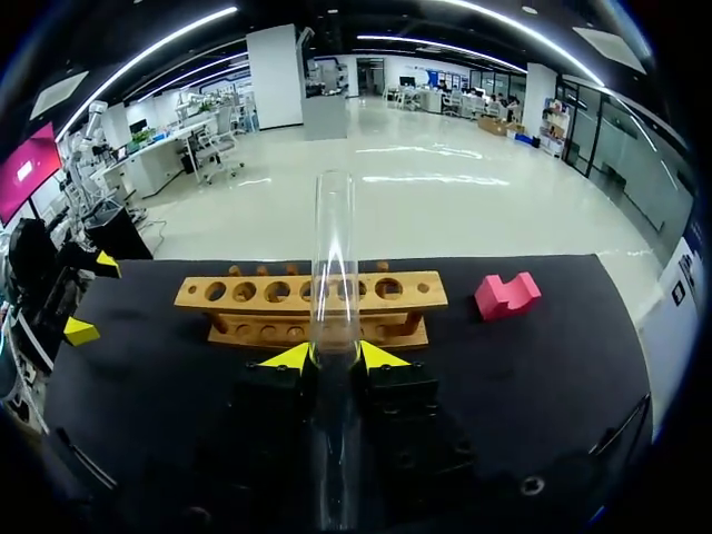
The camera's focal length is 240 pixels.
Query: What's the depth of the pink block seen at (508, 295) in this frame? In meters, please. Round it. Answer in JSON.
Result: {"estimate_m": 0.2}
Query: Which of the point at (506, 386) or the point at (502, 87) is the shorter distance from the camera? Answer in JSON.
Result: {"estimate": "point at (506, 386)"}
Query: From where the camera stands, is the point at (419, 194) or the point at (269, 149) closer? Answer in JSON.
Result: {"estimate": "point at (419, 194)"}
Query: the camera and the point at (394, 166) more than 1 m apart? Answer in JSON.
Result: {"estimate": true}
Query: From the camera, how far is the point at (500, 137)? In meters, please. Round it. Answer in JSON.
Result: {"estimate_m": 3.9}
